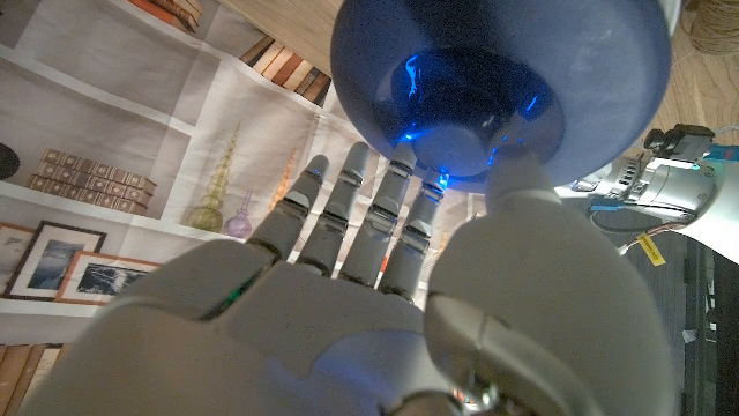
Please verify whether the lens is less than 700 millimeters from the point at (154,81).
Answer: yes
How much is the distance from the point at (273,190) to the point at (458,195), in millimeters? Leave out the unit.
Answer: 568
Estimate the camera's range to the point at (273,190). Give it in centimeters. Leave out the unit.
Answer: 53.9
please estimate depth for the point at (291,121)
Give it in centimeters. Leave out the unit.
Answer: 56.8
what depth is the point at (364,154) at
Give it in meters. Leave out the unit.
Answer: 0.152
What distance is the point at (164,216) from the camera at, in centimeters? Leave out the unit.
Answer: 45.0
